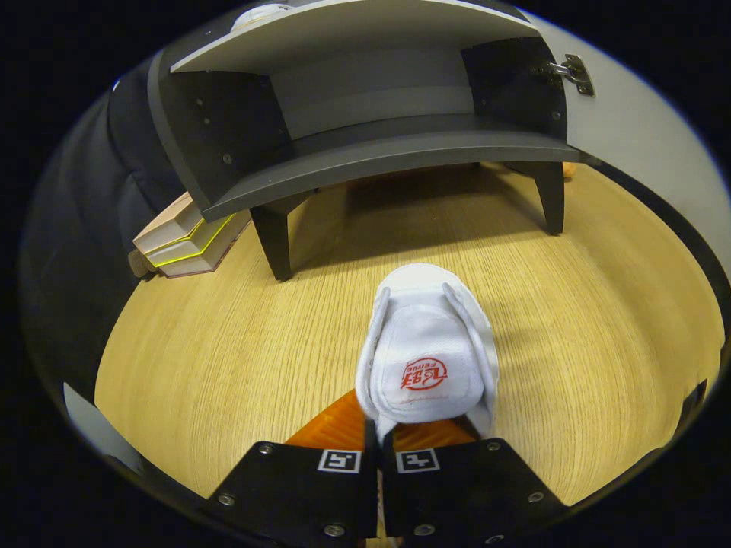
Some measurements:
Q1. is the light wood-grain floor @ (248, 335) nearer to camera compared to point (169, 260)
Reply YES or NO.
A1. YES

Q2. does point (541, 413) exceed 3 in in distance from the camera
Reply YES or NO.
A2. YES

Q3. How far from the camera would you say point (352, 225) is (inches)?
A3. approx. 12.7 in

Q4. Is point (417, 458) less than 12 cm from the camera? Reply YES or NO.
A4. YES

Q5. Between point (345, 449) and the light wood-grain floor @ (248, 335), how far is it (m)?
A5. approx. 0.186 m

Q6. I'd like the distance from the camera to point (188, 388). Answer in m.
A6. approx. 0.185 m

